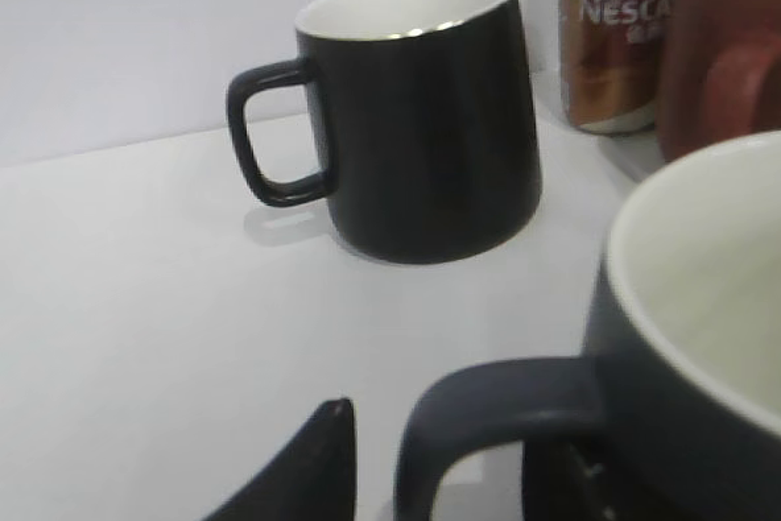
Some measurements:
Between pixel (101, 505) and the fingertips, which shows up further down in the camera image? pixel (101, 505)
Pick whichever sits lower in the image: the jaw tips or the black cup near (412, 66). the jaw tips
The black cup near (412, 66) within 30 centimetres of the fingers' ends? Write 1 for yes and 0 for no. 1
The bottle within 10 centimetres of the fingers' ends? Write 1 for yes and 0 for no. 0
